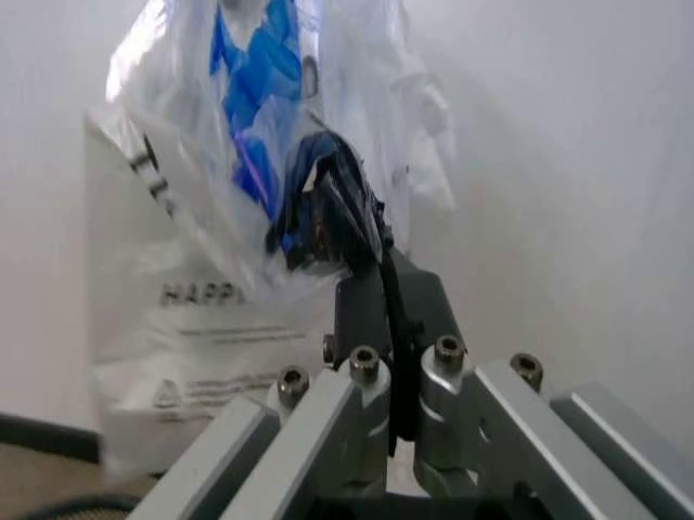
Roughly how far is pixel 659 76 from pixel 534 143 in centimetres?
10.3

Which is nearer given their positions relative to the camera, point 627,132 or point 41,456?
point 627,132

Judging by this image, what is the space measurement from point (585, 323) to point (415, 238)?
7.50 inches

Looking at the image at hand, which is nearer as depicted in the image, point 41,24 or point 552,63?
point 552,63

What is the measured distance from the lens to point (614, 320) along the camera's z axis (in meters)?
0.36

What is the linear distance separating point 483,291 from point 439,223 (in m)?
0.07

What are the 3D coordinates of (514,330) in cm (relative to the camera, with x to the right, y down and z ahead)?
(19.0, 5.6, 39.1)

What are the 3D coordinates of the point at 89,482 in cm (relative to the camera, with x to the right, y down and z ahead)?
(-42.6, 27.6, 58.5)

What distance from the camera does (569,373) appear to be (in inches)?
15.33

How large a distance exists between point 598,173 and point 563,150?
0.04m

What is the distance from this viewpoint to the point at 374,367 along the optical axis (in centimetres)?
8.8

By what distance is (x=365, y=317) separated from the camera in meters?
0.11

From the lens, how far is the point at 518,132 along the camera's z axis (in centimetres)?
33.8

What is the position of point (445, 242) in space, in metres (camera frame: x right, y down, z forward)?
(0.109, -0.017, 0.381)

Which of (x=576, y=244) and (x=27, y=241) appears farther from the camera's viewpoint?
(x=27, y=241)

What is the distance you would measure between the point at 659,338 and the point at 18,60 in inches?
30.61

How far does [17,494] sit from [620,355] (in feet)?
2.88

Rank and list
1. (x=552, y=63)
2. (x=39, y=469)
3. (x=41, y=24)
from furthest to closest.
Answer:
(x=39, y=469), (x=41, y=24), (x=552, y=63)

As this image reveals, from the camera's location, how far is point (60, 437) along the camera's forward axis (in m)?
0.61

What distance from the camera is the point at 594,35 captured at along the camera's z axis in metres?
0.31

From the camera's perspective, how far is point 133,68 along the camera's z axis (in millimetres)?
360

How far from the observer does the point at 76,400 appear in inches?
22.95

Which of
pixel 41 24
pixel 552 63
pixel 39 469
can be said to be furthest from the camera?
pixel 39 469
